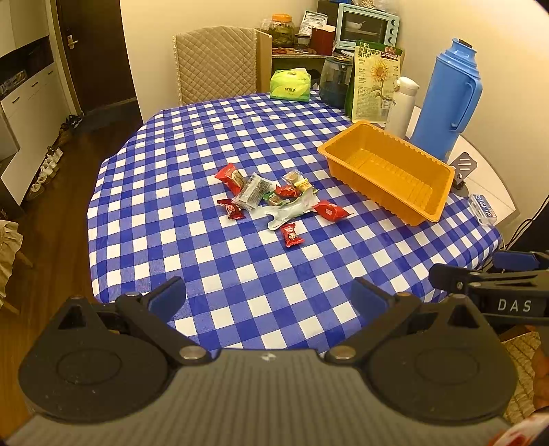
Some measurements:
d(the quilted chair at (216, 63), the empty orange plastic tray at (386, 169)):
107.0 cm
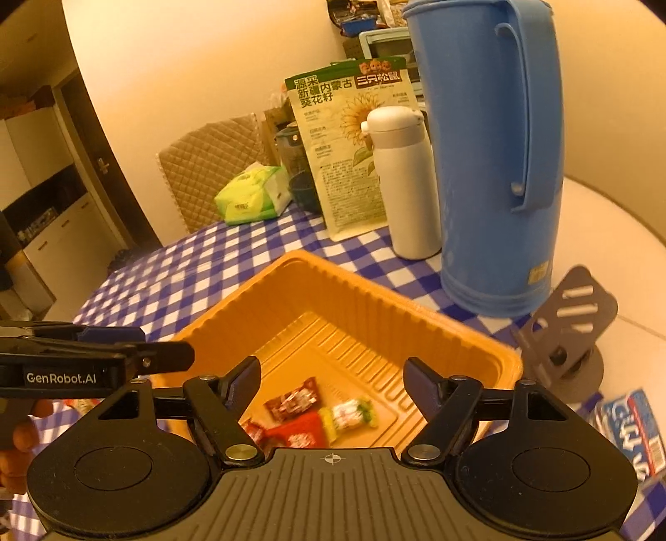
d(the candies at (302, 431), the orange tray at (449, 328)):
14.1 cm
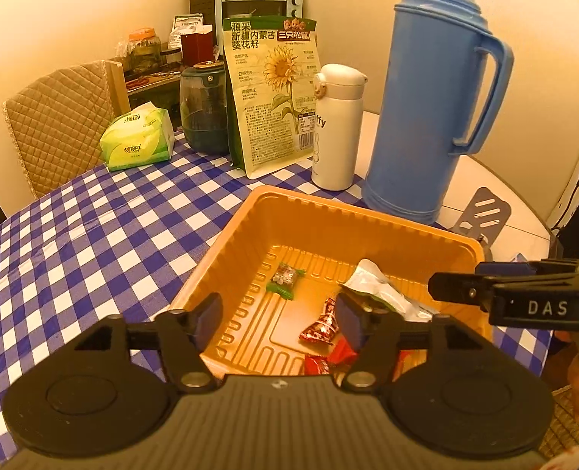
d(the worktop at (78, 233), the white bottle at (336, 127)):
41.6 cm
